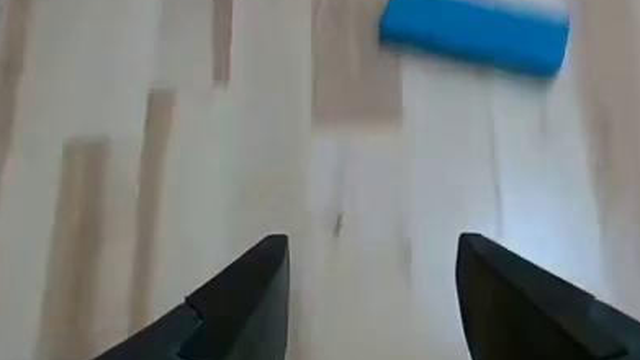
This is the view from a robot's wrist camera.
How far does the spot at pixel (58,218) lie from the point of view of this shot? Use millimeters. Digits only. 265
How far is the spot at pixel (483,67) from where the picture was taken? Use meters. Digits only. 0.268
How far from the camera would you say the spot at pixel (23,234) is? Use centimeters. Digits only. 26.4
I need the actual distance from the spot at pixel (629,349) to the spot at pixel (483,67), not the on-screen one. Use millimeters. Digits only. 226
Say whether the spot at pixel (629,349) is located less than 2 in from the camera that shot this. No.
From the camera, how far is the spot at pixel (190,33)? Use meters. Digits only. 0.288
